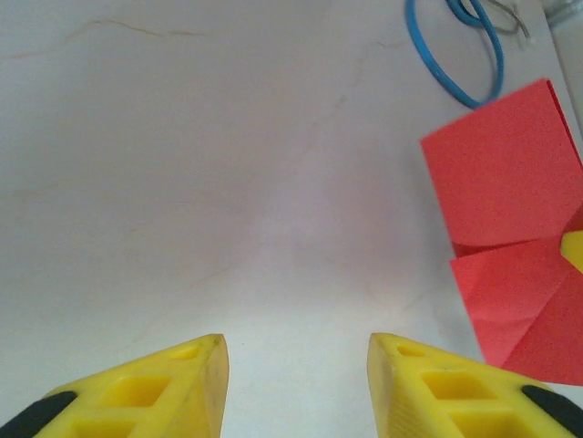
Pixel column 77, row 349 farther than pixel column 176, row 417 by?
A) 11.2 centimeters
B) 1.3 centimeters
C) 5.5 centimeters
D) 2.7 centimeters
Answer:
A
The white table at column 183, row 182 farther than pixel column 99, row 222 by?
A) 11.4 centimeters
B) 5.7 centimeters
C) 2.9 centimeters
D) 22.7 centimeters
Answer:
C
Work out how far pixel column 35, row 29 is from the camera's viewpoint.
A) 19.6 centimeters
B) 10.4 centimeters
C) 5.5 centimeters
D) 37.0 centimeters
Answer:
A
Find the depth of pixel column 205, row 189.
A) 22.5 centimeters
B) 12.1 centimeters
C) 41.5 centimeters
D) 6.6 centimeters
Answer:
A
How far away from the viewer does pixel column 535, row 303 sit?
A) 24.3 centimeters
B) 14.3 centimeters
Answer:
A
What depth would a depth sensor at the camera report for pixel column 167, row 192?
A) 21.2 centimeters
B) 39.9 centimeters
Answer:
A
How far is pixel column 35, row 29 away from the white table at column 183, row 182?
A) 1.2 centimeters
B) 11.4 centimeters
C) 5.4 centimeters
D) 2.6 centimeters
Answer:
B
